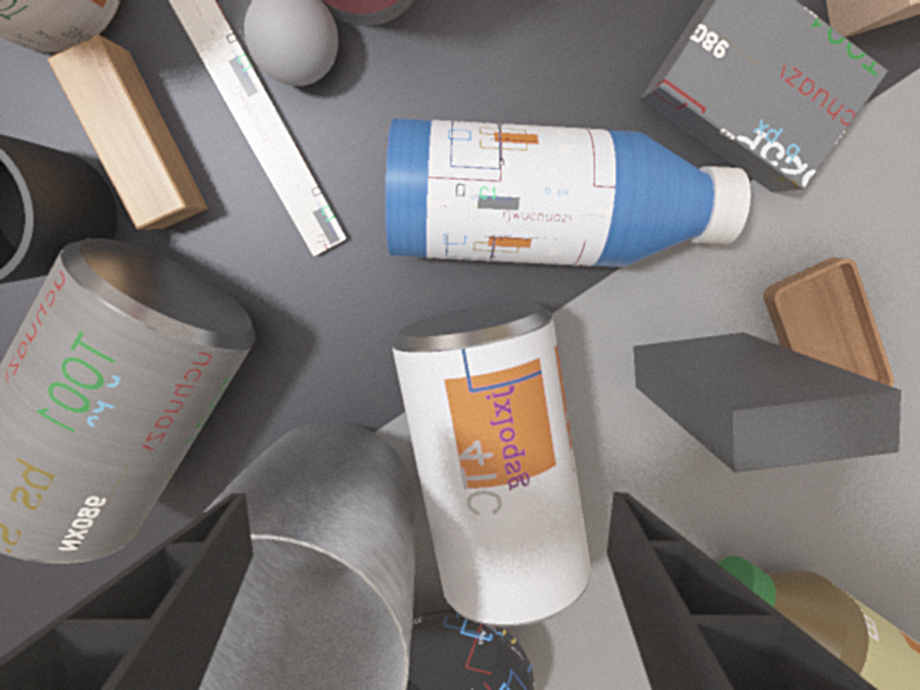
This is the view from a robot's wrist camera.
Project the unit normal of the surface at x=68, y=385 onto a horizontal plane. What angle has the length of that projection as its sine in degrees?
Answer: 1
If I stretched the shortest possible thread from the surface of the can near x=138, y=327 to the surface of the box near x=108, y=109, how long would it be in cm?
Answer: 0.8
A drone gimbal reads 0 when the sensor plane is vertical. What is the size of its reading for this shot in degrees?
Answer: 78
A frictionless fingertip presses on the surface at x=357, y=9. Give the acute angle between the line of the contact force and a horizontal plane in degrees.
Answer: 1
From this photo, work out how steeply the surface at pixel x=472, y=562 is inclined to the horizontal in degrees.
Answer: 30
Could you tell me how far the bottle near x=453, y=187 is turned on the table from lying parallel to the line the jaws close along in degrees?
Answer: 2
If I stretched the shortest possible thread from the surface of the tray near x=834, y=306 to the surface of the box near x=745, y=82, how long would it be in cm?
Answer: 4.0
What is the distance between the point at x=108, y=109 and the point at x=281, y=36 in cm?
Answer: 7.6
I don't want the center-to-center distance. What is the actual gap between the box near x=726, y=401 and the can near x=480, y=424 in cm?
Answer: 3.9
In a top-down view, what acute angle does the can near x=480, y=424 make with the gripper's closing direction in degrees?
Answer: 79
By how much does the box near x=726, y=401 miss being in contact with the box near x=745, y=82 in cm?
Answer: 6.4
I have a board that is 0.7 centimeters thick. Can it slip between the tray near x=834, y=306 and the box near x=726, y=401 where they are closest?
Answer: Yes.
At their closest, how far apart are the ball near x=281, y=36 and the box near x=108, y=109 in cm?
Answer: 4.9
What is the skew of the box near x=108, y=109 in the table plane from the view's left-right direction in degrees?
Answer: 67
